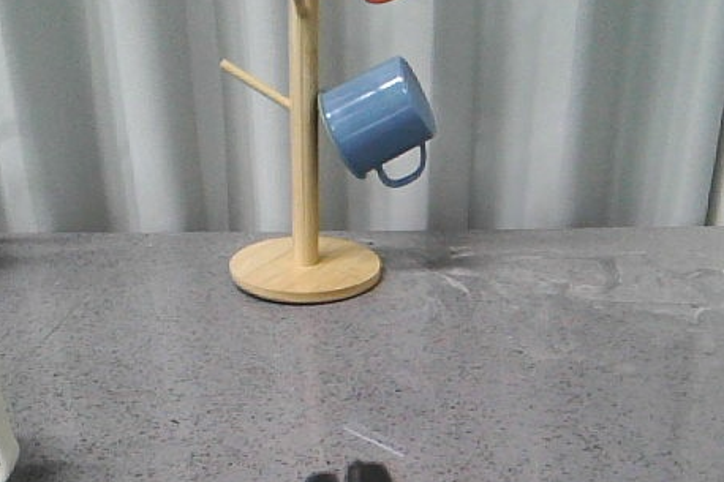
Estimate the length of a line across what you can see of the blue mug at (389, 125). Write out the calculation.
Physical span ~ 7.7 cm
Endpoints: (338, 150), (429, 106)
Span in the image = sqrt((429 - 338)**2 + (150 - 106)**2) = 101 px
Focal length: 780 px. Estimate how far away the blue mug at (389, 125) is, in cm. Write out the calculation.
Depth = focal length * physical span / span in the image = 780 * 7.7 / 101 = 59.5 cm
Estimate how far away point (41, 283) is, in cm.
64.9
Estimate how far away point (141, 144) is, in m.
0.749
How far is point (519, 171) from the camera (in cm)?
76.9
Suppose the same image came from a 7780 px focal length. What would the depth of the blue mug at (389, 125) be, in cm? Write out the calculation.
Depth = focal length * physical span / span in the image = 7780 * 7.7 / 101 = 593.1 cm
